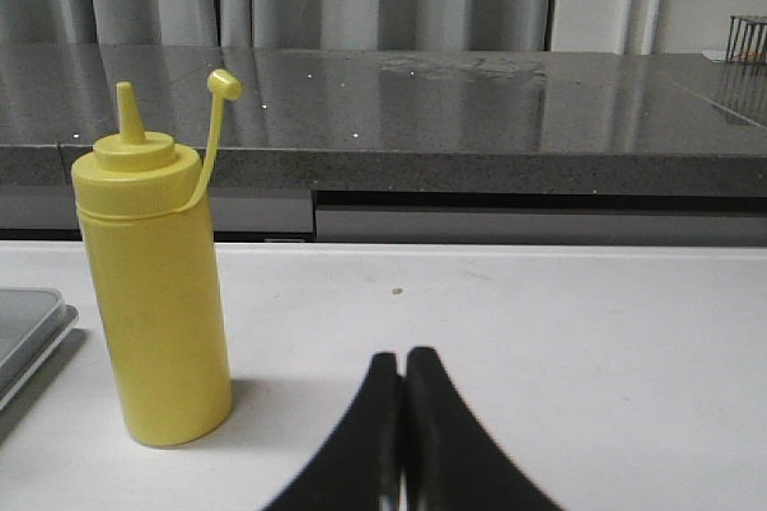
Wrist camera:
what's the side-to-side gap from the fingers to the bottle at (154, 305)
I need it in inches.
Estimate: 5.2 inches left.
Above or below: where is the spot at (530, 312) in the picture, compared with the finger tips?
In the picture, the spot at (530, 312) is above the finger tips.
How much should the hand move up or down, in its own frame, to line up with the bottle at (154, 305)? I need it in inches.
It's 3.2 inches down.
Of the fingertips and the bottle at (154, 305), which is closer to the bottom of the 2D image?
The fingertips are closer to the bottom edge than the bottle at (154, 305).
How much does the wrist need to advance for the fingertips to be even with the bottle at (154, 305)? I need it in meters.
Around 0.189 meters to go.
